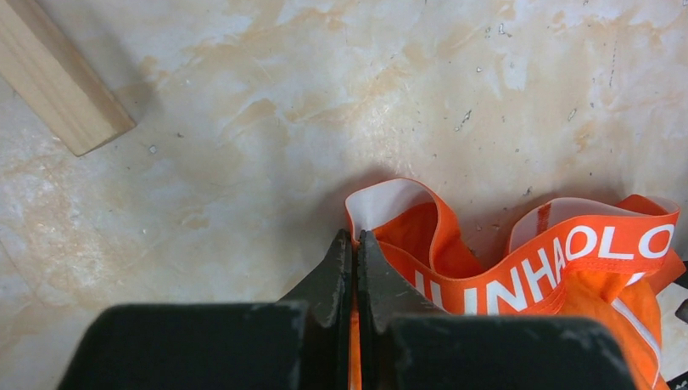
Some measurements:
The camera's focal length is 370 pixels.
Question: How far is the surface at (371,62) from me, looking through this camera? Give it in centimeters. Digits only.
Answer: 13.8

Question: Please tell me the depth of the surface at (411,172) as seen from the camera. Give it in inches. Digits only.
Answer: 6.1

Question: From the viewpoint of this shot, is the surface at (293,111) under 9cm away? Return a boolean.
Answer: false

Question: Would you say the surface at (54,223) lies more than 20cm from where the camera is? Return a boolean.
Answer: false

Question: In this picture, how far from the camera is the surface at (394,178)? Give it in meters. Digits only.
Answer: 0.153

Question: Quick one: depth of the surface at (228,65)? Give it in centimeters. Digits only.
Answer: 12.4

